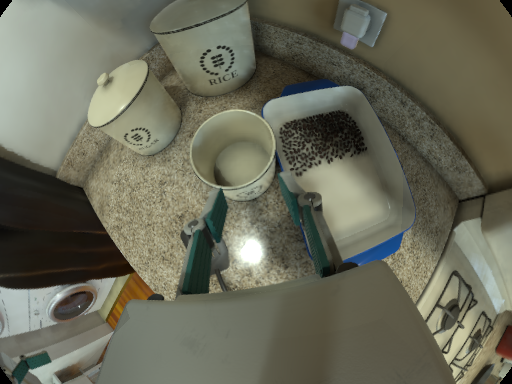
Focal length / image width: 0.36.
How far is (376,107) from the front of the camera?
32.9 cm

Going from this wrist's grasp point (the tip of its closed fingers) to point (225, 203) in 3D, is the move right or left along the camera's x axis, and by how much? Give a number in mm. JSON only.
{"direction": "left", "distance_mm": 27}

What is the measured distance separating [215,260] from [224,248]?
2.9 centimetres

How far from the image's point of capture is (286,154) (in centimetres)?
33.5

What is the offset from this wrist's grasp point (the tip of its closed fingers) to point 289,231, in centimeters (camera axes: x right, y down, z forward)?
(6.2, 6.3, 14.8)

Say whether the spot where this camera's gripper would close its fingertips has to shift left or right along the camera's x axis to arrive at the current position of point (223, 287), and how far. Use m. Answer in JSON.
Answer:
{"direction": "left", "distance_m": 0.054}

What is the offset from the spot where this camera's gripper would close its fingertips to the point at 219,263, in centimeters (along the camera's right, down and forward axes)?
(-6.3, 12.3, 14.4)

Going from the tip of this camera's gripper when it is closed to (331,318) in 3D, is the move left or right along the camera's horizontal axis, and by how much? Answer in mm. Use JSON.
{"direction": "right", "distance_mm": 22}

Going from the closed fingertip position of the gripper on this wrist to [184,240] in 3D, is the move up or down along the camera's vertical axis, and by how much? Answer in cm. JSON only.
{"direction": "down", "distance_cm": 8.4}

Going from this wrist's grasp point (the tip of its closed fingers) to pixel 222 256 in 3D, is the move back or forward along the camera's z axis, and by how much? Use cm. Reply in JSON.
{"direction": "forward", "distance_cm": 14.6}

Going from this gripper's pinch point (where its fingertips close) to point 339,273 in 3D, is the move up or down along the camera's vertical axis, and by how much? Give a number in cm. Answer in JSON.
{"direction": "down", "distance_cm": 1.8}

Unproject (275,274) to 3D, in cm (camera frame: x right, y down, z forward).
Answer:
(3.5, 14.6, 30.8)

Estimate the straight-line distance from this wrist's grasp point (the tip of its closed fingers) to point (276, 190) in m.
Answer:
0.169

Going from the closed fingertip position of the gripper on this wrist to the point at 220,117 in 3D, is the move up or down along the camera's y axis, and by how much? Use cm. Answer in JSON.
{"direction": "up", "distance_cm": 12.0}

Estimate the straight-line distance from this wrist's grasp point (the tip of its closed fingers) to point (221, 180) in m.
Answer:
0.187

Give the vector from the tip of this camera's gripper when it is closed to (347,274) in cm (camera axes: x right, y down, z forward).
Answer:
(3.0, 1.7, -12.6)

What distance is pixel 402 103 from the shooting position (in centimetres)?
26.5

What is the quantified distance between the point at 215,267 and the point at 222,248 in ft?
0.129

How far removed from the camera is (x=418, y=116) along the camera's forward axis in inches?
10.02

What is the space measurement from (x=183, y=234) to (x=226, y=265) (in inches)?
3.88
